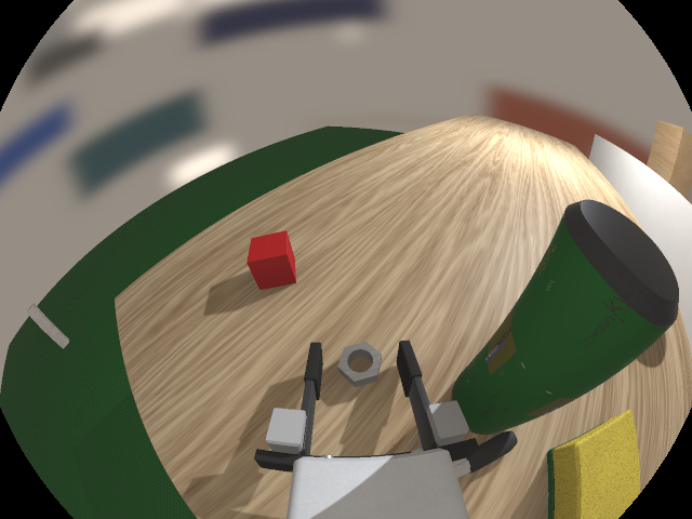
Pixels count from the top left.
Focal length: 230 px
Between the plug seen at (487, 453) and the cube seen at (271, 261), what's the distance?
about 21.0 cm
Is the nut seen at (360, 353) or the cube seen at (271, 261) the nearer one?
the nut
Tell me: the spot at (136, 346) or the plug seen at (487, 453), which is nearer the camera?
the plug seen at (487, 453)
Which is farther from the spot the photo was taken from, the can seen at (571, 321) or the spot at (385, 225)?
the spot at (385, 225)
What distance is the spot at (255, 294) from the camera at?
about 20.7 cm
